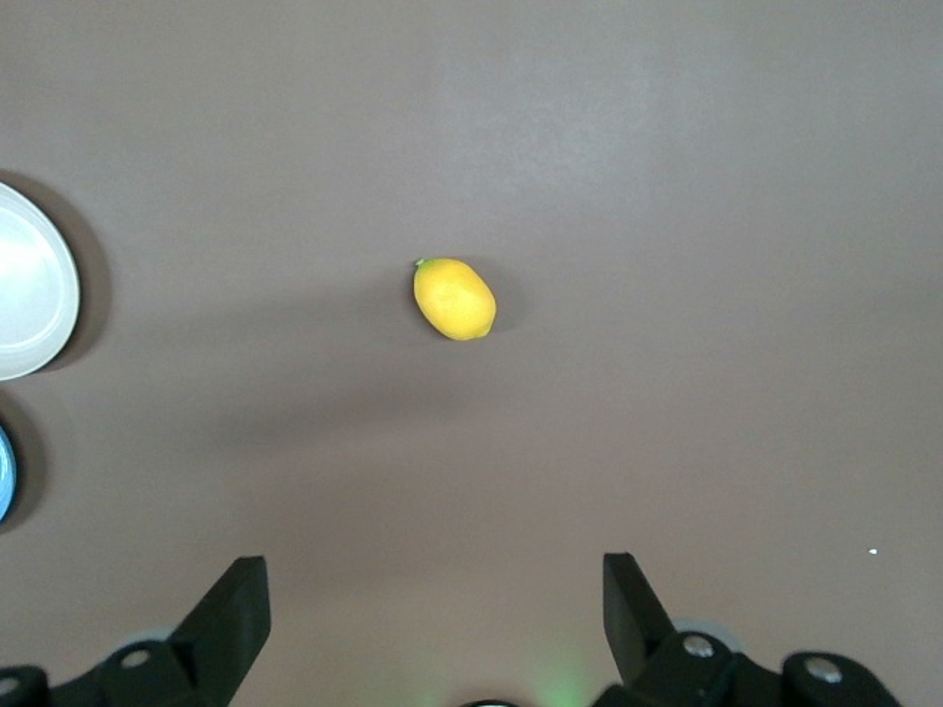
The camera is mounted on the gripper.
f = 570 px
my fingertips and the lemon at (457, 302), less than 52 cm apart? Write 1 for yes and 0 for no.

1

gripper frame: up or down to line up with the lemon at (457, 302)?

up

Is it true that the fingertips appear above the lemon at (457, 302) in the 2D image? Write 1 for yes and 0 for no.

0

